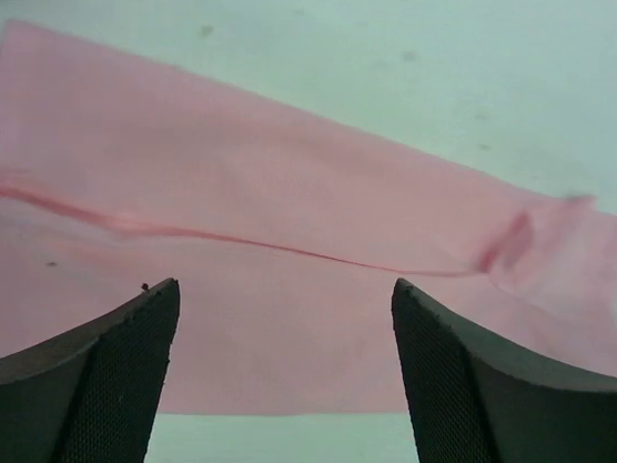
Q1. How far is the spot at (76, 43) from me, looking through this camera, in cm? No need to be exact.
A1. 25 cm

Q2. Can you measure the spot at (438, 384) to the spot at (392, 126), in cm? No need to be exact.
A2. 28 cm

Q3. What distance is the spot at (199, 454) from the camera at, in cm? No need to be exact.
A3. 30 cm

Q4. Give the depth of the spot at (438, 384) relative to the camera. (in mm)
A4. 99 mm

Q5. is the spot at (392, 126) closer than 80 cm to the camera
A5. yes

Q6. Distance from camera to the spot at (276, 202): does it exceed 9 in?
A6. yes

